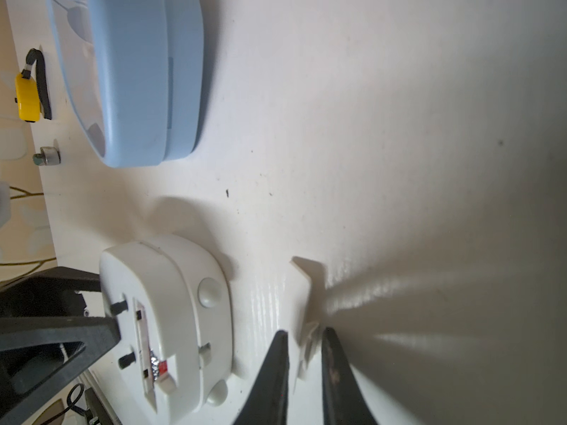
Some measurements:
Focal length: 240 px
Operator: how far away is the battery cover at (308,284) from the camera in this shot
(in centimetres) Tell me briefly.
Robot: Estimated at 9.5 cm.
Operator: In this image, which is closer: point (171,18) or point (464,298)? Tell me briefly.
Robot: Point (464,298) is the nearer one.
Operator: Distance of point (108,35) from the lens? (in centimetres) Tell me briefly.
Robot: Roughly 8.3 cm from the viewpoint.
Operator: does point (287,63) exceed 20 cm in distance from the camera
Robot: no
Operator: How far from the camera would you say point (462,19) is? (in centimetres) Tell me briefly.
Robot: About 5.3 cm.
Operator: what is distance of point (142,40) to the camera
(in centimetres) Tell me briefly.
Robot: Close to 8.9 cm.
Operator: Calculate the distance from the battery cover at (308,284) to point (287,63). (in centimetres) Tell me briefly.
Robot: approx 7.8 cm
